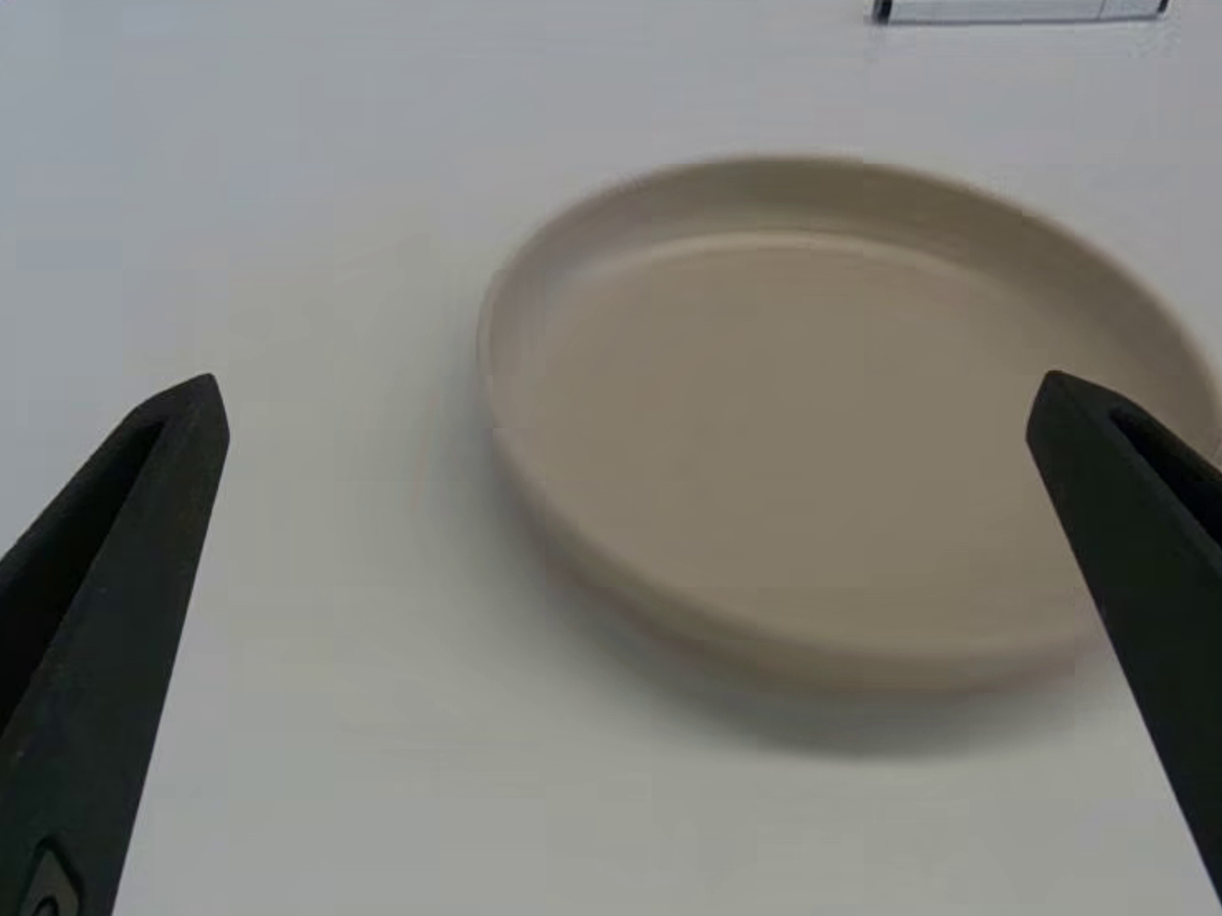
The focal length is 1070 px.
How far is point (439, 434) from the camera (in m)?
0.32
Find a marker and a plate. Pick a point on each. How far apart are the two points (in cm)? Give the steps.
Marker: pixel (1055, 0), depth ≈ 54.0 cm
Plate: pixel (778, 328), depth ≈ 35.1 cm
Gap in the image plane ≈ 26.2 cm
Depth gap = 54.0 - 35.1 = 18.9 cm
Straight-line distance = √(gap in the image plane² + depth gap²) = √(26.2² + 18.9²) = 32.3 cm
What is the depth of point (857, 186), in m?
0.38
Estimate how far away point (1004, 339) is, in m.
0.35
